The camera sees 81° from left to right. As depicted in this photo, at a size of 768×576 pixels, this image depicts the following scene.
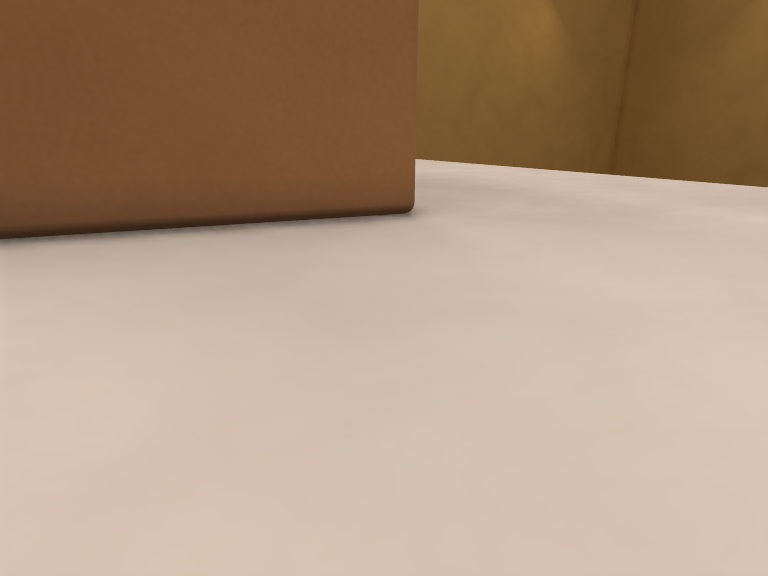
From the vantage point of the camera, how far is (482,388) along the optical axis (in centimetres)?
14.2

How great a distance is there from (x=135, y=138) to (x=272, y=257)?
0.171 m

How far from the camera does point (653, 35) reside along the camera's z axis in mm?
4607

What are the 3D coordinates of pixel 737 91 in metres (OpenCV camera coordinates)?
(3.097, -1.721, 3.964)

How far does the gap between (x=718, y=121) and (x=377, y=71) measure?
499.3 centimetres

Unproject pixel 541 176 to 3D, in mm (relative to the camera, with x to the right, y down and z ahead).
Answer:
(343, -243, 986)

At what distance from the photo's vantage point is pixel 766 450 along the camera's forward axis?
0.114 m

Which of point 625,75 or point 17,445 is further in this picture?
point 625,75

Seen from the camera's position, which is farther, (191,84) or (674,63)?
(674,63)

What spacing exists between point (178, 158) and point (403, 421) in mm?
341

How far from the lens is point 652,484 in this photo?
4.03 inches

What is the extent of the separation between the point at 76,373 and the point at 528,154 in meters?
5.120

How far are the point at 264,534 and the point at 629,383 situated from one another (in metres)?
0.118

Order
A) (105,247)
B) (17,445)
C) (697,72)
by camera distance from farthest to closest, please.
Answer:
(697,72) → (105,247) → (17,445)

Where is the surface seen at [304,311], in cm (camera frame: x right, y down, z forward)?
(-3.6, 1.1, 20.6)

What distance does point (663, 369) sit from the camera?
154mm

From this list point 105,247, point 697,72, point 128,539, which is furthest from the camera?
point 697,72

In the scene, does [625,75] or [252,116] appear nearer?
[252,116]

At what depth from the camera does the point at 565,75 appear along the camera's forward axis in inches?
184.21

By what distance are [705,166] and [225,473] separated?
5.329 m

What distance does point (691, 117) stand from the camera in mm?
4353

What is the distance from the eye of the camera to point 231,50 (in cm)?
37.0

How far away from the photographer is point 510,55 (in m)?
4.385
